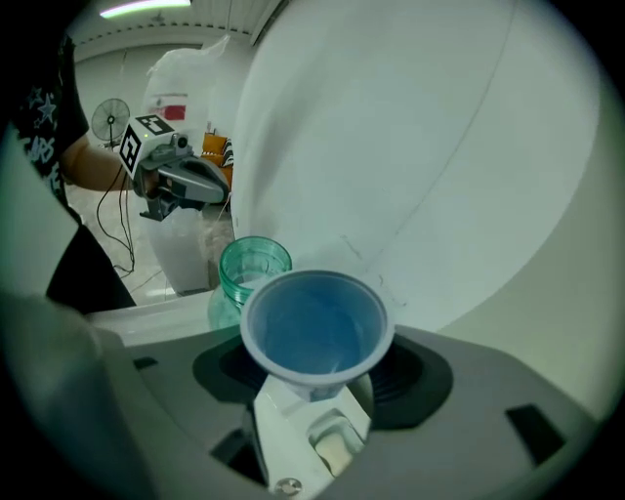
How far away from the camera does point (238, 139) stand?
1.03 m

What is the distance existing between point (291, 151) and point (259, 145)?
0.35 meters

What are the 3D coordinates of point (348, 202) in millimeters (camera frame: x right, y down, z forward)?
(41, -59, 183)

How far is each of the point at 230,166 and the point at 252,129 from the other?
0.96 m

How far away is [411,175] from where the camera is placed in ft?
0.38

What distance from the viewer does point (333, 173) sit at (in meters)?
0.20

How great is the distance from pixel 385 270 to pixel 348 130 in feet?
0.61

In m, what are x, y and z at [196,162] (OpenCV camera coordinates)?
(-0.188, -0.136, 0.174)

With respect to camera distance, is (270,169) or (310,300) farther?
(270,169)

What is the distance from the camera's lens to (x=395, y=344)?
5.7cm

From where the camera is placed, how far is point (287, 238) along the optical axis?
338 mm

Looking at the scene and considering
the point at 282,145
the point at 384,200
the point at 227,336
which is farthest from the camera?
the point at 282,145

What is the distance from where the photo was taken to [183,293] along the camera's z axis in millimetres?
831

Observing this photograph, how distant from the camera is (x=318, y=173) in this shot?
225mm

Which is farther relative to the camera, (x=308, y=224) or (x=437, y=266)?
(x=308, y=224)

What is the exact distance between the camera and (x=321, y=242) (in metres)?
0.23

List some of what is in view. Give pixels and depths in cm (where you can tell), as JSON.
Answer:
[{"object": "blue cup", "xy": [314, 322], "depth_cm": 9.7}, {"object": "green jar", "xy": [253, 266]}]

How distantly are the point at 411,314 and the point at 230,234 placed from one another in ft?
4.99
